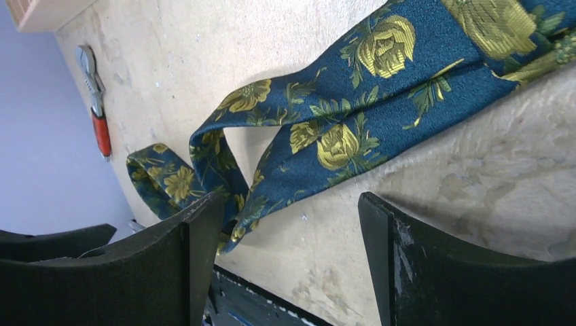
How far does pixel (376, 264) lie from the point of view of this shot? 12.1 cm
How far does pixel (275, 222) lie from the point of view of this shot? 23.8 cm
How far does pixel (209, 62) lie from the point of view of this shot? 21.8 cm
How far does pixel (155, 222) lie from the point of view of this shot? 53.4 cm
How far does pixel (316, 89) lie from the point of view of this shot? 13.9 cm
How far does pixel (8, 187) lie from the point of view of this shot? 56.1 cm
